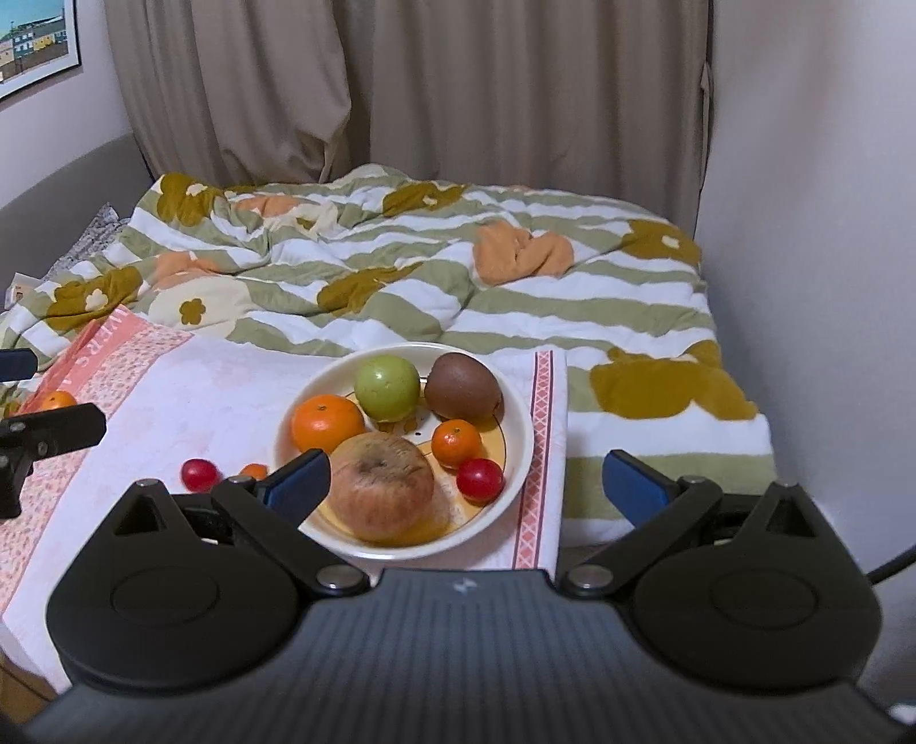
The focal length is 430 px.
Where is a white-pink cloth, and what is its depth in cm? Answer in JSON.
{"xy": [176, 396], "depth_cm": 38.6}
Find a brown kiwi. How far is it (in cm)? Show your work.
Pixel: (462, 388)
Edge pixels: (428, 374), (496, 406)
Apparent span = √((496 − 428)² + (406 − 374)²) = 75 px
True span ≈ 6.0 cm
Depth = focal length × true span / apparent span = 430 × 6.0 / 75 = 34.4 cm
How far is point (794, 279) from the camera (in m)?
0.62
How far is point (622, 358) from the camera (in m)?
0.63
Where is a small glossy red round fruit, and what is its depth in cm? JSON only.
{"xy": [481, 481], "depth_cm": 28.2}
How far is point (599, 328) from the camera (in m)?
0.72
